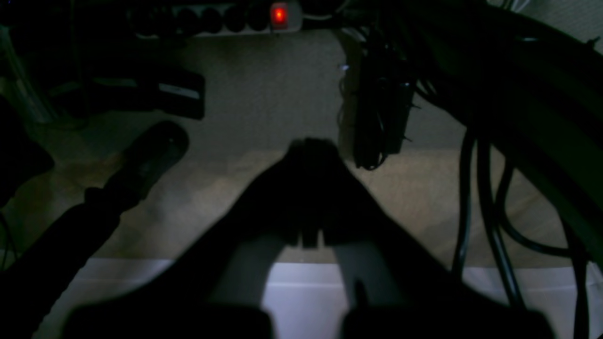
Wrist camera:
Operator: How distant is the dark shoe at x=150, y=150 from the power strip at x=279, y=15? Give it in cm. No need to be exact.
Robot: roughly 49 cm
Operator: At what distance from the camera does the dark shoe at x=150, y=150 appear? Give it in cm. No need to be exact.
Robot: roughly 68 cm
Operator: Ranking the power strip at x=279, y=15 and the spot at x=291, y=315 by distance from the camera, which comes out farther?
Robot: the spot at x=291, y=315
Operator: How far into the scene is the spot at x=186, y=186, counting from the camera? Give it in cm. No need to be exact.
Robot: roughly 84 cm
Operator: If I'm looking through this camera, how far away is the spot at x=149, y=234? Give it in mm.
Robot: roughly 1000 mm
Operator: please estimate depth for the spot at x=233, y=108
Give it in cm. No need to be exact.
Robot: roughly 67 cm
